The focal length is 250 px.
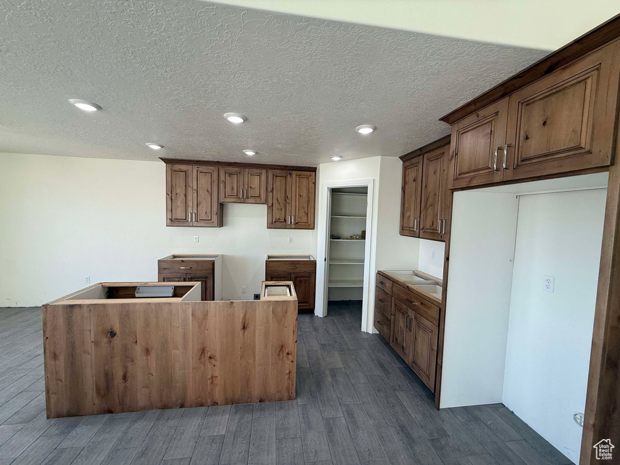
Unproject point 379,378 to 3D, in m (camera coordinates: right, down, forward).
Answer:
(0.69, 1.45, 2.49)

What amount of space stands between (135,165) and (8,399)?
319cm

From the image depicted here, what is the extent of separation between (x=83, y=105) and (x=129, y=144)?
4.22 feet

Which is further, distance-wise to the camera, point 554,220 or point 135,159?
point 135,159

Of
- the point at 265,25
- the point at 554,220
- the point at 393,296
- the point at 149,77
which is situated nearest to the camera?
the point at 265,25

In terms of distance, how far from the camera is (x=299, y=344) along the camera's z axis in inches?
123

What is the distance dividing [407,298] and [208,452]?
6.87 feet

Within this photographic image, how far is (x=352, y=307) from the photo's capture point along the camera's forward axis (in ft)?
14.6

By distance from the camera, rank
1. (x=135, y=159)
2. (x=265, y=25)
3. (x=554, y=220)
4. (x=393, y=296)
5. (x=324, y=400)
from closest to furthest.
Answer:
(x=265, y=25)
(x=554, y=220)
(x=324, y=400)
(x=393, y=296)
(x=135, y=159)

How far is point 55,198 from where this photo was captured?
154 inches

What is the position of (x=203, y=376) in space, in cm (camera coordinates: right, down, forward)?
(-88, 119, 206)

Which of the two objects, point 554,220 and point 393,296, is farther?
point 393,296

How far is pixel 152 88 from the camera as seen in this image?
164cm

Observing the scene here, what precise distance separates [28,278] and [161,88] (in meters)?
4.44

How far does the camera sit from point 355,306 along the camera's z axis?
4.53m

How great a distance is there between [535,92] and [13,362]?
192 inches

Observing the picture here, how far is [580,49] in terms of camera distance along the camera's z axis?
1119mm

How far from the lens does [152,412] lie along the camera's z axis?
199 centimetres

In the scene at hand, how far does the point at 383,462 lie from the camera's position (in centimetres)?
161

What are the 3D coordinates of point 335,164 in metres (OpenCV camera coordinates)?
(0.39, -1.01, 3.75)

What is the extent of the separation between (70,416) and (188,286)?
1.23 meters

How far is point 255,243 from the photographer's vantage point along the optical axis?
443 cm

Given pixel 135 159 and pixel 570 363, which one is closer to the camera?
pixel 570 363
